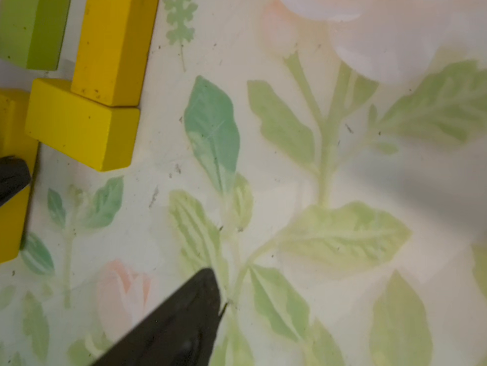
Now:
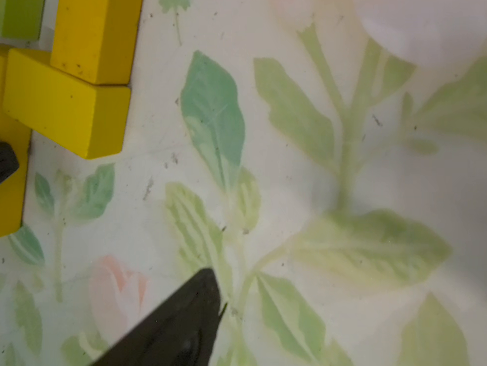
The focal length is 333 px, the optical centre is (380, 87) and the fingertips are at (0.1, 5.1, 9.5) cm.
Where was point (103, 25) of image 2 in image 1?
[119, 56]
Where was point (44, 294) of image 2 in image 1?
[52, 301]
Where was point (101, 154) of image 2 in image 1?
[113, 167]
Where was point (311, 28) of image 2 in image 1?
[294, 55]
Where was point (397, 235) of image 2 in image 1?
[368, 223]
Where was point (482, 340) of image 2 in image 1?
[438, 307]
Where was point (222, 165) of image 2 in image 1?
[219, 172]
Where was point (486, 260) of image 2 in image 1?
[439, 240]
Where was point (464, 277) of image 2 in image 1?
[422, 255]
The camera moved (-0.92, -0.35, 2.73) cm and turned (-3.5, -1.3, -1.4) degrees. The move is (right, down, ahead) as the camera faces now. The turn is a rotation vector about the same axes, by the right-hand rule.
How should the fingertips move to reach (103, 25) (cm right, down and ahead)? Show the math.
Match in image 1: (119, 56)
Lens distortion: small
Without the rotation = (119, 56) rotated by (3.5, 1.3, 1.4) degrees = (130, 30)
Parallax in x = 130 - 103 = 27 px
Pixels from centre = 130 - 380 = -250 px
Depth = (focal length * move right - pixels from centre * move ahead) / parallax = (333 * (-0.92) - (-250) * 2.73) / 27 = (-306.36 - (-682.5)) / 27 = 376.14 / 27 = 13.9 cm
Right of the camera = (x - centre x) * depth / focal length = (103 - 380) * 13.9 / 333 = -11.6 cm
Down from the camera = (y - centre y) * depth / focal length = (25 - 87) * 13.9 / 333 = -2.6 cm
Offset = (right, down, depth) - fingertips = (-11.6, -2.6, 13.9) - (0.1, 5.1, 9.5) = (-11.7, -7.7, 4.4) cm
Between the fingers? no
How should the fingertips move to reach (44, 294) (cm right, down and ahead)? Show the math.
Match in image 1: (52, 301)
Lens distortion: small
Without the rotation = (52, 301) rotated by (3.5, 1.3, 1.4) degrees = (73, 262)
Parallax in y = 262 - 294 = -32 px
Pixels from centre = 262 - 87 = 175 px
Depth = (focal length * move down - pixels from centre * move ahead) / parallax = (333 * (-0.35) - 175 * 2.73) / (-32) = (-116.55 - 477.75) / (-32) = -594.3 / (-32) = 18.6 cm
Right of the camera ≈ -18.9 cm
Down from the camera ≈ 10.7 cm
Offset = (right, down, depth) - fingertips = (-18.9, 10.7, 18.6) - (0.1, 5.1, 9.5) = (-19.0, 5.6, 9.1) cm
Between the fingers? no
